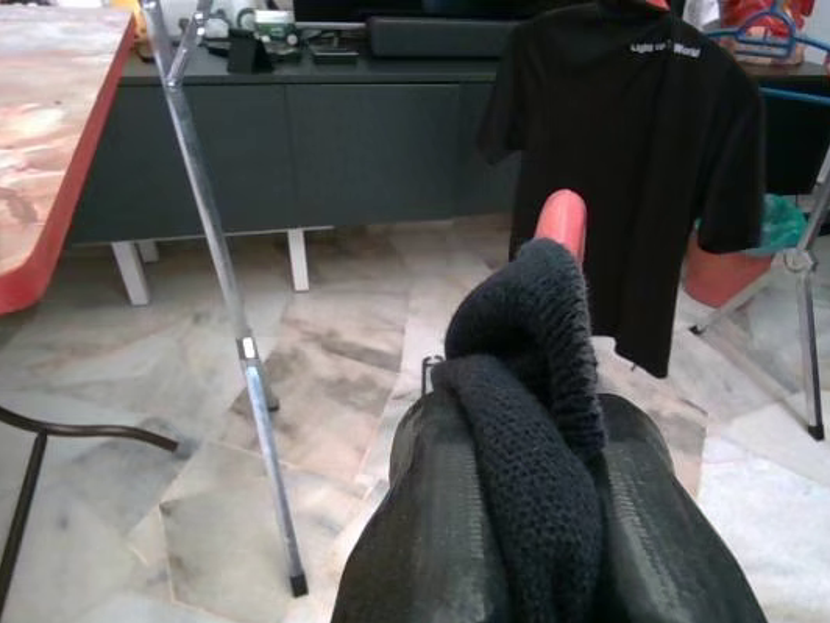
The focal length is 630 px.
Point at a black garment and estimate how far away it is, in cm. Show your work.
Position in the image: (624, 110)
Endpoints: (498, 80), (739, 249)
Size in pixels = √((739 - 498)² + (249 - 80)²) = 294 px
Actual size ≈ 46.0 cm
Distance from the camera = focal length · actual size / size in pixels = 630 · 46.0 / 294 = 98.6 cm
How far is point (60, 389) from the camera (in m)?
1.268
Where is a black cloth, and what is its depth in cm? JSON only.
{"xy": [518, 367], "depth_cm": 8.1}
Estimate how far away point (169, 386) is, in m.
1.302
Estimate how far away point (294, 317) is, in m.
1.534
